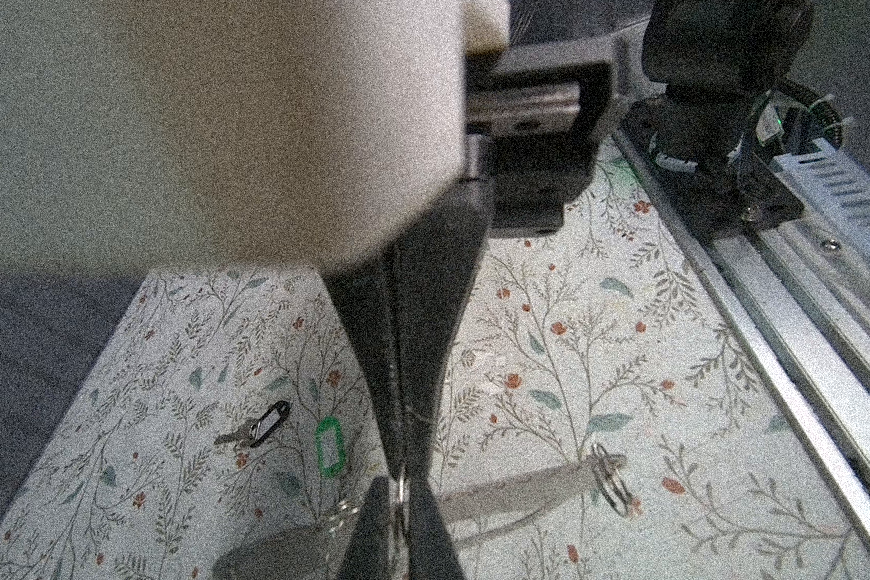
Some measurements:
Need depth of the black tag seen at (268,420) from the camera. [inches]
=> About 13.3 in from the camera.
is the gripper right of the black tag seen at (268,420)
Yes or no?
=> Yes
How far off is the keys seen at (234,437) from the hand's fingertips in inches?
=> I'd put it at 11.8 in.
